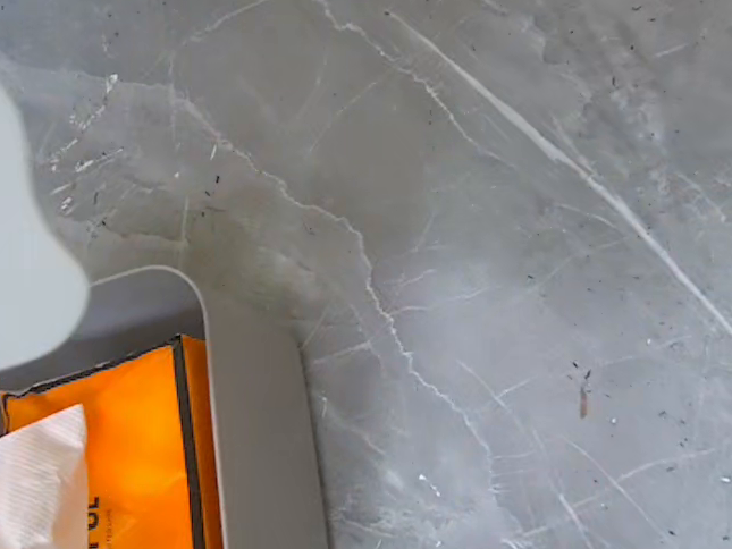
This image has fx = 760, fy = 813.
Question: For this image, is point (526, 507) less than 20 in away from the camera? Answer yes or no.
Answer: yes

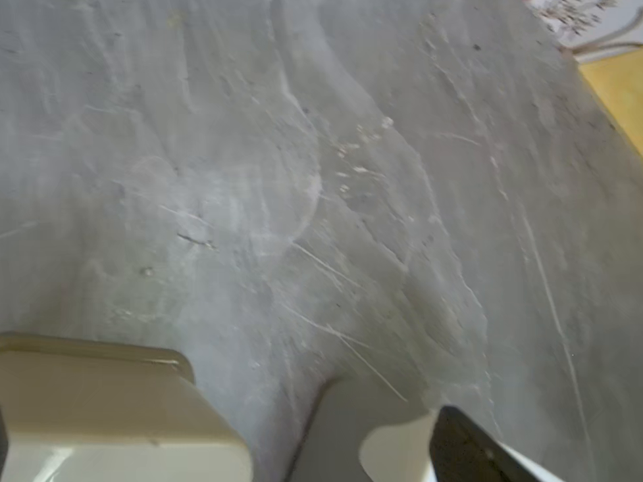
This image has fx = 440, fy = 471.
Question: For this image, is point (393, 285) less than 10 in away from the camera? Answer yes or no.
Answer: no

